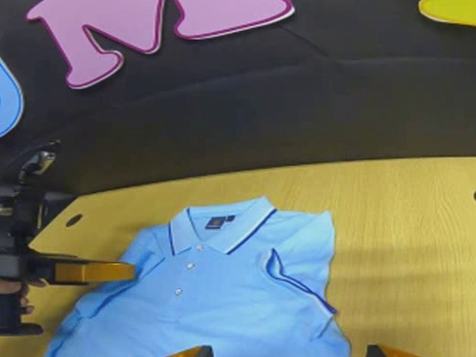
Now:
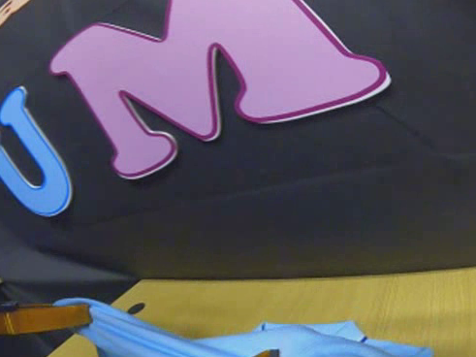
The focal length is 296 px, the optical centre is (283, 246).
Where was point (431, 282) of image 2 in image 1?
[334, 170]
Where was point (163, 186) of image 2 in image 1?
[105, 93]
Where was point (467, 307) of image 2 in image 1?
[365, 187]
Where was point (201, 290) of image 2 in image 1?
[132, 193]
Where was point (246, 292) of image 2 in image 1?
[172, 187]
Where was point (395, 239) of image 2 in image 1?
[297, 128]
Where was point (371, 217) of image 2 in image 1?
[276, 109]
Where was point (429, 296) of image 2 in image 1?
[331, 179]
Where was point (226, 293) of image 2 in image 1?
[154, 191]
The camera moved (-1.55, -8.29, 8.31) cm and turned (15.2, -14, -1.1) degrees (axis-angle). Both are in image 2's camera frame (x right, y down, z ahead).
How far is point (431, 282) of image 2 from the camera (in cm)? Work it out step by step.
In image 1: (334, 170)
Lens distortion: too large to triangulate
Depth by eye: about 41.9 cm
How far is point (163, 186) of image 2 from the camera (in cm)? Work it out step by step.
In image 1: (105, 93)
Lens distortion: too large to triangulate
Depth by eye: about 38.7 cm
